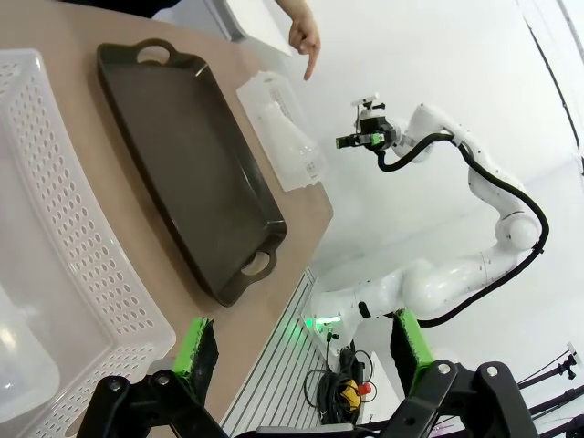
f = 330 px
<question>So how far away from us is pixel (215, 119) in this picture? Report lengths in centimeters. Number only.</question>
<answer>59.2</answer>
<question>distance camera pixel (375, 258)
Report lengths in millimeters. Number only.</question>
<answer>1785</answer>
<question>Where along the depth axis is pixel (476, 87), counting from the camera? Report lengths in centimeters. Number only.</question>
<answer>130.8</answer>
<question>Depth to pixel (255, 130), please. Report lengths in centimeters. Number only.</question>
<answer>74.0</answer>
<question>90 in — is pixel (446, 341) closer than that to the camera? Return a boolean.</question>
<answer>true</answer>
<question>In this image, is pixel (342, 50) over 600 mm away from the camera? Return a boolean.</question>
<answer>true</answer>
